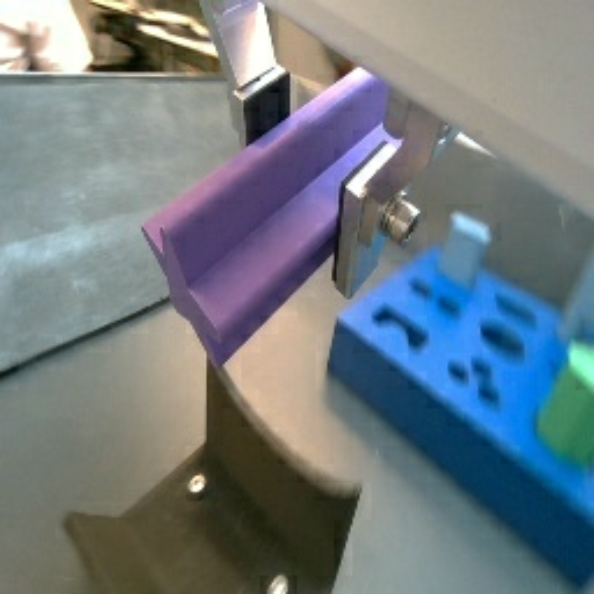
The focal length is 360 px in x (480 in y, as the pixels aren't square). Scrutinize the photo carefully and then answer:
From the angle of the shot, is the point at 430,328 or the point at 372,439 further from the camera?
the point at 430,328

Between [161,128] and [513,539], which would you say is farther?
[161,128]

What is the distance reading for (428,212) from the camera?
562mm

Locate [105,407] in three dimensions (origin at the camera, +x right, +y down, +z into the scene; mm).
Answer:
(-152, 68, 295)

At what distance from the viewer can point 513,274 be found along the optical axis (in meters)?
0.50

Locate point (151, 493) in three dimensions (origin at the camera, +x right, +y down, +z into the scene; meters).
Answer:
(-0.094, 0.100, 0.245)

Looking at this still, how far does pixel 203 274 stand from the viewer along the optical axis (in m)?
0.13

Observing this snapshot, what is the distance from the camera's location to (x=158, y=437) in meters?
0.28

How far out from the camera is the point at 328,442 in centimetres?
30.7

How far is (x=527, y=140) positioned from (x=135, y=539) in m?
0.25

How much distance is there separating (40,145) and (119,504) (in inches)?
10.93

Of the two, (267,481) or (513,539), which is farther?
(513,539)

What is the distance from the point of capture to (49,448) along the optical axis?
263 millimetres

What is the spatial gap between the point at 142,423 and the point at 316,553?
6.22 inches

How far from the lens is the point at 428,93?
0.07 metres

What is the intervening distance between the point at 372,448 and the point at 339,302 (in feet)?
0.58

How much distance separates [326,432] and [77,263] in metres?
0.27

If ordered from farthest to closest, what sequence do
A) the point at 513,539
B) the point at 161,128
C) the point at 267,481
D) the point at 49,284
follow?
the point at 161,128 → the point at 49,284 → the point at 513,539 → the point at 267,481

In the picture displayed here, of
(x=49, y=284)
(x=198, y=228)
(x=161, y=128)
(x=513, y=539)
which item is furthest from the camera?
(x=161, y=128)

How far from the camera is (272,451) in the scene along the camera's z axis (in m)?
0.22

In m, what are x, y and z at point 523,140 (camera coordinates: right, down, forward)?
(0.041, -0.021, 0.063)

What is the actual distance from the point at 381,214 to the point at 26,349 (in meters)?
0.33

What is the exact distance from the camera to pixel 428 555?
25.2 cm
